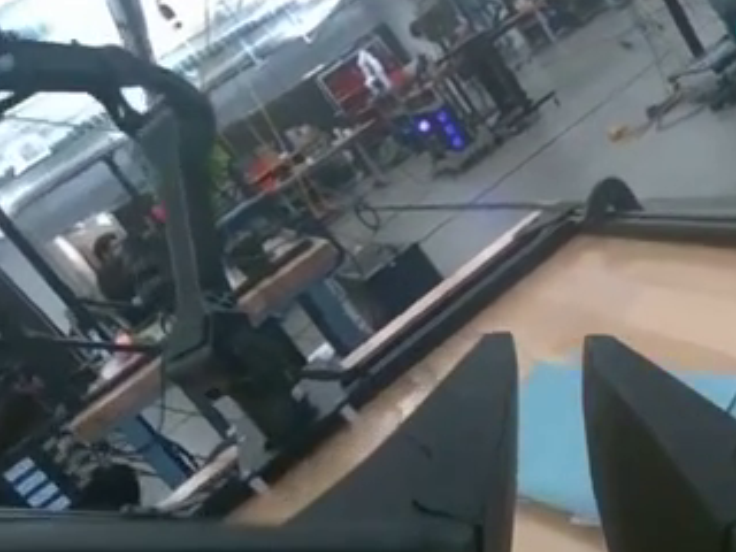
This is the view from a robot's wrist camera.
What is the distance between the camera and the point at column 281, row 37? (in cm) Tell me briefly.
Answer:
Around 449.0 cm.
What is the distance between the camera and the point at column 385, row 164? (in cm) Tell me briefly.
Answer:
Around 462.4 cm.
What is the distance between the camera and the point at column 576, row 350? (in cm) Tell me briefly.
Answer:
Around 56.5 cm.
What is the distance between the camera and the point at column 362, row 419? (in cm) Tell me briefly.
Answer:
Around 73.8 cm.
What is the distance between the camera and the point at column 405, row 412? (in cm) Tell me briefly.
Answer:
Around 68.8 cm.
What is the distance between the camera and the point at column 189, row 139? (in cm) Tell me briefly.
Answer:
Around 81.9 cm.
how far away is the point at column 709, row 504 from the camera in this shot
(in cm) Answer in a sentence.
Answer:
Its depth is about 5.8 cm.
